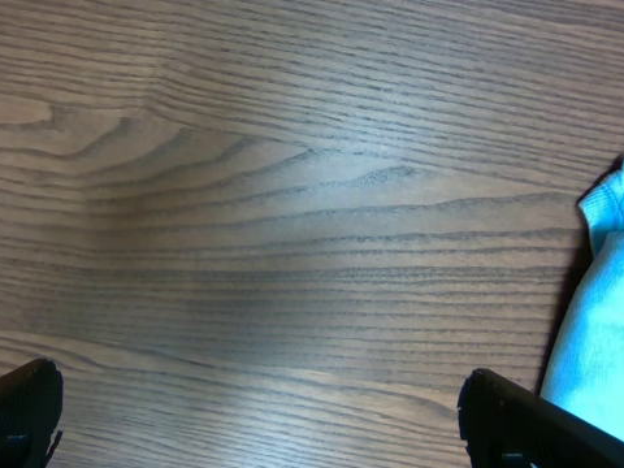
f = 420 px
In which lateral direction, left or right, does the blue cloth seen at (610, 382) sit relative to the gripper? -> Right
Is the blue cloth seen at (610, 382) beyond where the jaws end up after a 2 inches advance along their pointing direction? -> Yes
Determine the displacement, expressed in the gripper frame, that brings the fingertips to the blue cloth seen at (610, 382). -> Right by 7.0 inches, down by 3.5 inches, forward by 3.5 inches
